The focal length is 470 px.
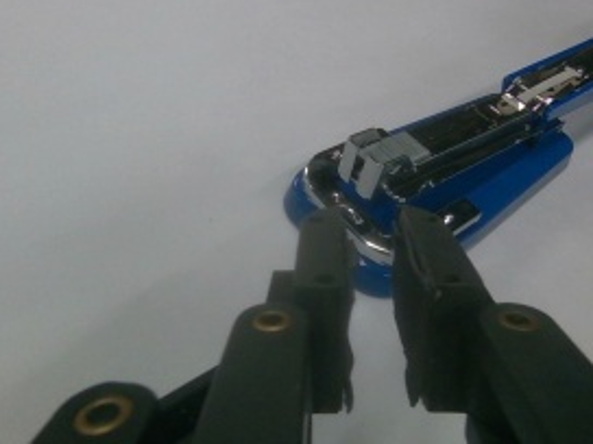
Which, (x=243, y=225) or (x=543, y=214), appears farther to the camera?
(x=543, y=214)

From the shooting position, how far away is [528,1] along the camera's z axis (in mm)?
328

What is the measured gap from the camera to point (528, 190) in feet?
0.616

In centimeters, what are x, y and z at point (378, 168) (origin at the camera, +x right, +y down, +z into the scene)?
(2.5, -1.6, 14.0)

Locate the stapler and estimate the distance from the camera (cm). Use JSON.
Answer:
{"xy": [469, 157], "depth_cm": 16.9}

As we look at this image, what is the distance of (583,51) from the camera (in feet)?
0.707

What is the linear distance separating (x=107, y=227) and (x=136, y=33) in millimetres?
120

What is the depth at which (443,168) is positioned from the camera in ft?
0.529

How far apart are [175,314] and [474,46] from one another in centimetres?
23.3

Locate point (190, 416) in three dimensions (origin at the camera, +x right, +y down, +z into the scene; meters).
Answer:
(-0.015, 0.028, 0.068)

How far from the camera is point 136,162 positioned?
0.178 m

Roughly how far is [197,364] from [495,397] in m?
0.089

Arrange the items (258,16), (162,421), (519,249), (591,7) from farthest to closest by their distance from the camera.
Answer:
(591,7) → (258,16) → (519,249) → (162,421)

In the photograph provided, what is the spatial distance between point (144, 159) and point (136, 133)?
1.5 centimetres

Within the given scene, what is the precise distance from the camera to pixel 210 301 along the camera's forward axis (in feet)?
0.477

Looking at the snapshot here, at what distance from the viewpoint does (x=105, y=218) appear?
0.160 meters

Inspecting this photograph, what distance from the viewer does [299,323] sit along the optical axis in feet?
0.237

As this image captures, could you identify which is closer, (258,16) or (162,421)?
(162,421)
